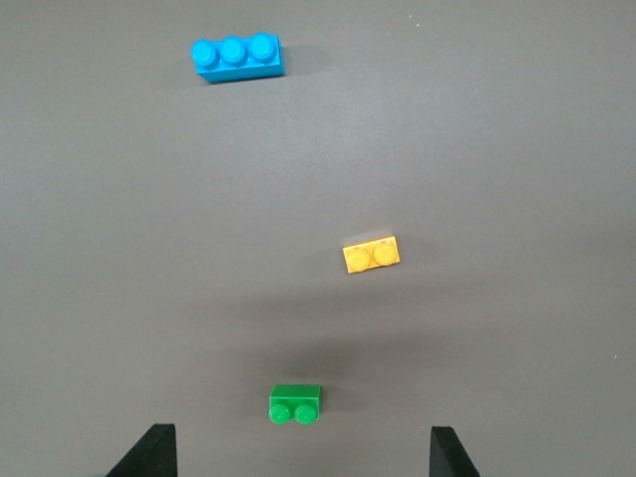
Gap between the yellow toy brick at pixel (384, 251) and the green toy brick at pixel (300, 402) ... 163 mm
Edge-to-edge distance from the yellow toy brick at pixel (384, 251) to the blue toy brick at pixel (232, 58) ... 209 mm
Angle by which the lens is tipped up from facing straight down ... 6°
